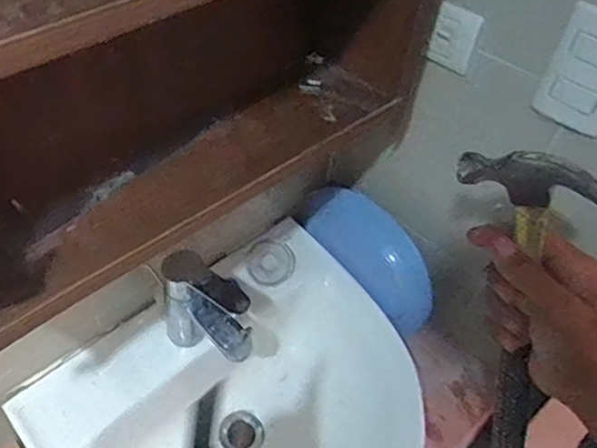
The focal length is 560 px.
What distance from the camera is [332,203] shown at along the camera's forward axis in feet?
2.728

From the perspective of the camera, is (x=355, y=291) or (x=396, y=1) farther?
(x=355, y=291)

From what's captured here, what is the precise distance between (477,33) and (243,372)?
543 mm

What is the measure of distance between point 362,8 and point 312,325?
45.3 cm

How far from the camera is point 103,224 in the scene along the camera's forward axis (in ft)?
1.517

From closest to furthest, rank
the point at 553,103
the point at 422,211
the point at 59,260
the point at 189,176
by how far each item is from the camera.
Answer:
the point at 59,260 → the point at 189,176 → the point at 553,103 → the point at 422,211

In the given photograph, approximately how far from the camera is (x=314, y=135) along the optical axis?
22.71 inches

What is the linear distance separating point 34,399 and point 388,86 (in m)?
0.566

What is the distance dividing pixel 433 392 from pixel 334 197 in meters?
0.297

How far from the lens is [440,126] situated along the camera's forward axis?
69.7cm

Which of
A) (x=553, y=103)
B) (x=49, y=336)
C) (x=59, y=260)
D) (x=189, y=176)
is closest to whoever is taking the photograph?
(x=59, y=260)

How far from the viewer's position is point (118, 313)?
2.356ft

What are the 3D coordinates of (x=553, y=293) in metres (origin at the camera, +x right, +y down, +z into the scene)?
(0.175, 0.047, 0.418)

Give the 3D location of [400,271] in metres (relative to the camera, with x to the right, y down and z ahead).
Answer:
(0.136, 0.063, 0.787)

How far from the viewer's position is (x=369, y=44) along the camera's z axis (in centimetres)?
63.8

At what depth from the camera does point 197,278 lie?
2.059ft

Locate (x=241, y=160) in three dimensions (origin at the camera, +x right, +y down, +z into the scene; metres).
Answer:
(-0.055, -0.060, 0.531)

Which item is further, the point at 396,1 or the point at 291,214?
the point at 291,214

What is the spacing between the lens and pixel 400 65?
64.5 cm

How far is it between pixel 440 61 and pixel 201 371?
0.518 metres

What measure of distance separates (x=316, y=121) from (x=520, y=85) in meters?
0.208

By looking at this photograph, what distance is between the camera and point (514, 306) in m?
0.451
